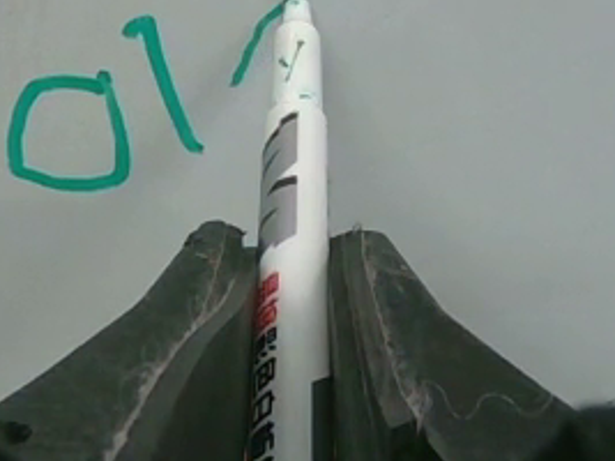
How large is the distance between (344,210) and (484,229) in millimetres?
32

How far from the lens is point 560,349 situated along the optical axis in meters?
0.243

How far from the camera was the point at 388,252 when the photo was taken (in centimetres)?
12.7

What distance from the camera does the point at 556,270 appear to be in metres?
0.227

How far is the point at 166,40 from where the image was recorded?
7.15 inches

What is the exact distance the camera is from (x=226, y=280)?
11.5 centimetres

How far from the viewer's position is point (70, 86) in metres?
0.186

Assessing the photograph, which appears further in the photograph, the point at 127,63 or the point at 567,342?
the point at 567,342

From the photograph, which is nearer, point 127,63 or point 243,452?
point 243,452

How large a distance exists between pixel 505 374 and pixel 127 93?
0.118m

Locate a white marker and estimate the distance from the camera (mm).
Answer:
[284,263], 131 mm

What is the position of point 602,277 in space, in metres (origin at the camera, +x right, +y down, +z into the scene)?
(0.067, 0.010, 0.229)

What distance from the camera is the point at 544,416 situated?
0.077 m

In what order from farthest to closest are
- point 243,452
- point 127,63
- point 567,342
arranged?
1. point 567,342
2. point 127,63
3. point 243,452

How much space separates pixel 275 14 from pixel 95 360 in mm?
103

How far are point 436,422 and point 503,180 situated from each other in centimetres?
13.9

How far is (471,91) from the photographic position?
195 mm

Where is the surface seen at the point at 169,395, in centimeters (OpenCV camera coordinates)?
(-1.1, 1.3, 8.2)
